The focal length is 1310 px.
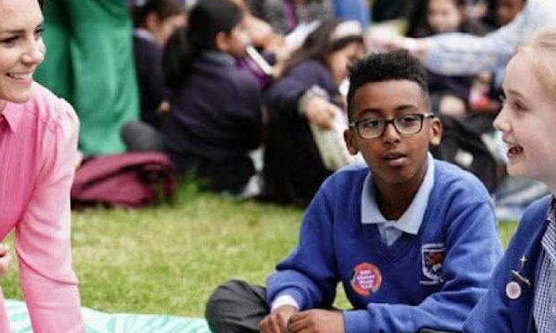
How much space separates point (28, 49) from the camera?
2.85 meters

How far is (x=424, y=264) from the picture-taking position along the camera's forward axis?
333cm

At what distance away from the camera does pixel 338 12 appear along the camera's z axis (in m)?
9.27

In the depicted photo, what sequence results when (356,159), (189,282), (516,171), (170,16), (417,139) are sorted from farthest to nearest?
1. (170,16)
2. (356,159)
3. (189,282)
4. (417,139)
5. (516,171)

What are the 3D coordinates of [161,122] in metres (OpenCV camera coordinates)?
(-0.62, -0.23, 6.94)

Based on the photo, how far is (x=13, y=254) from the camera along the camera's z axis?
4.89 meters

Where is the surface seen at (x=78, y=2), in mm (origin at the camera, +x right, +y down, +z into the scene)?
(-911, -752, 6002)

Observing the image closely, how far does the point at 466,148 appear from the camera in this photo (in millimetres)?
5696

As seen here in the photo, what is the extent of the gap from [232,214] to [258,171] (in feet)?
2.07

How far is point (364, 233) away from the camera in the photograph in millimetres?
3405

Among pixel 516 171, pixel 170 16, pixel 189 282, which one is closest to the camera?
pixel 516 171

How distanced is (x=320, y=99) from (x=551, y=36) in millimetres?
3187

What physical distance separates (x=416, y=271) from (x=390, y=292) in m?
0.10

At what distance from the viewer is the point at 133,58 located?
21.9ft

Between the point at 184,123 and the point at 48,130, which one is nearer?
the point at 48,130

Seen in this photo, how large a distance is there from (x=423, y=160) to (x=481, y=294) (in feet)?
1.25

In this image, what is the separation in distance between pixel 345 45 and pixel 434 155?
953 mm

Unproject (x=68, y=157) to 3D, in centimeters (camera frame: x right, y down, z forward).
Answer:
(-48, -2, 302)

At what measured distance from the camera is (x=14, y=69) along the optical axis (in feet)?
9.29

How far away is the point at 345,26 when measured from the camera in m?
6.24

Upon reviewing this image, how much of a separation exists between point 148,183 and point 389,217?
8.70 feet

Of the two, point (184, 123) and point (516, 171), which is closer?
point (516, 171)

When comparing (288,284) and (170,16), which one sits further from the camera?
(170,16)
